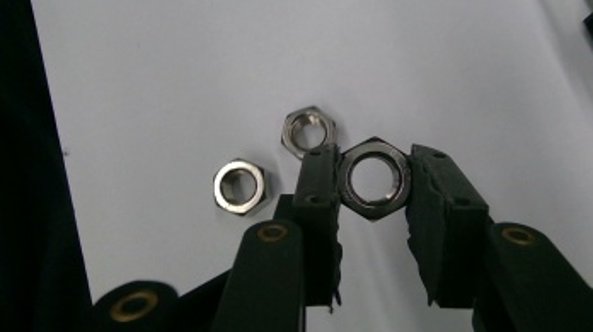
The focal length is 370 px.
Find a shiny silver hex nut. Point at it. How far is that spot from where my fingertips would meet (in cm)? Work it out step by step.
Where the fingertips would meet: pixel (366, 167), depth ≈ 11.2 cm
Shiny silver hex nut: pixel (374, 210), depth ≈ 9.3 cm
Forward = object depth − fingertip depth = 9.3 − 11.2 = -1.9 cm
Right of the fingertips ≈ 0.0 cm
Down from the fingertips ≈ 0.9 cm
Total distance = √(forward² + right² + down²) = √((-1.9)² + 0.0² + 0.9²) = 2.1 cm
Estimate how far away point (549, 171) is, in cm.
14.8
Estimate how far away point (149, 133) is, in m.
0.16
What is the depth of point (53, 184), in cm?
16.3
